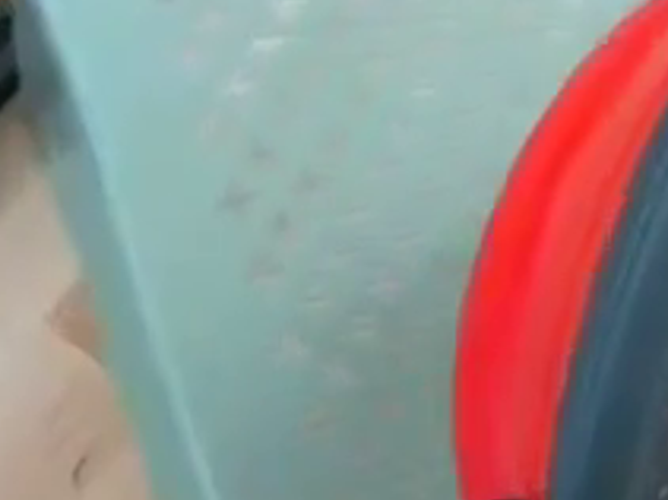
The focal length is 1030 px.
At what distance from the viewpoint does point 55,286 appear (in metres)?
0.338

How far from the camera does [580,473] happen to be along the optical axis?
81 millimetres

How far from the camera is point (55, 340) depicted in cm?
33.2

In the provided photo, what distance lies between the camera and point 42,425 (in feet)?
1.058
